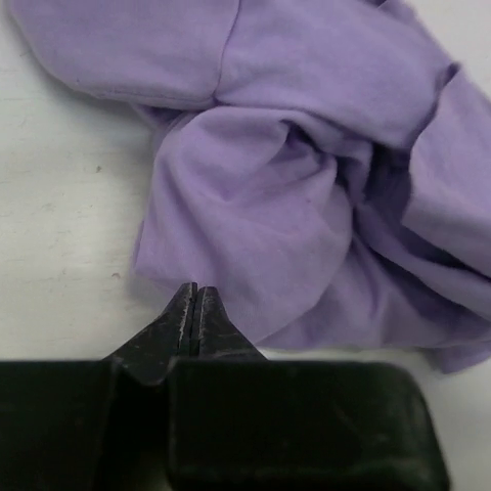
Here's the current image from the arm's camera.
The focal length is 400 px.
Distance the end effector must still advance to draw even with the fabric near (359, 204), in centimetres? 5.9 cm.
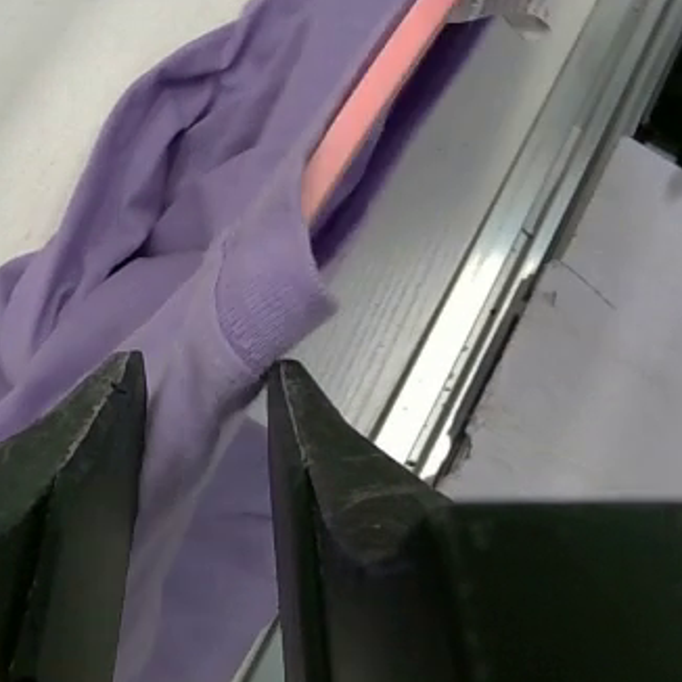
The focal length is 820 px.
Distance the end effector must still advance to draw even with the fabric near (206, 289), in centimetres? 1.3 cm.
